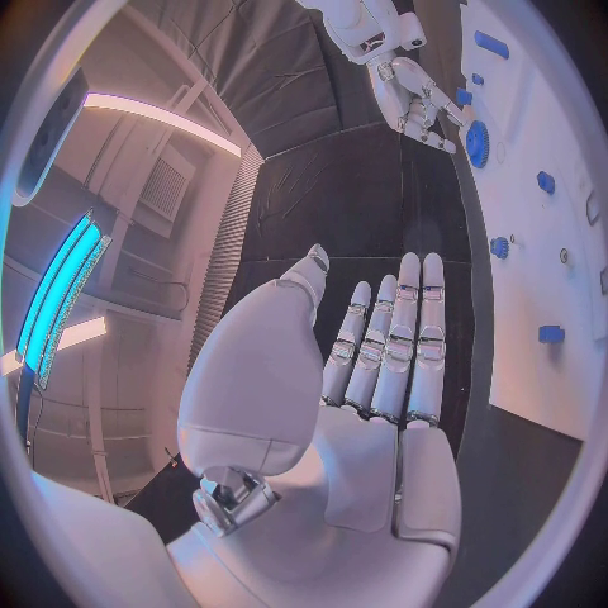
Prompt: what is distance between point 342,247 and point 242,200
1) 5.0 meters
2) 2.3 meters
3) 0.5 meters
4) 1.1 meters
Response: 4

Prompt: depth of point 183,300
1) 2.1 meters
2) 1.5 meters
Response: 2

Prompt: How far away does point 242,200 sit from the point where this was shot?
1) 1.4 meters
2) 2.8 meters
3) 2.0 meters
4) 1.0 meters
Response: 1

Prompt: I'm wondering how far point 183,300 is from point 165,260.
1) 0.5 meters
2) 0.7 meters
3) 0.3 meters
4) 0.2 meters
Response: 1

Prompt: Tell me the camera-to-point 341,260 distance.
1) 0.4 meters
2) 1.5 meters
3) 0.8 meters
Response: 3

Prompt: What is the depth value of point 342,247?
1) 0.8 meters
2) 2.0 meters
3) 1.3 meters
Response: 1

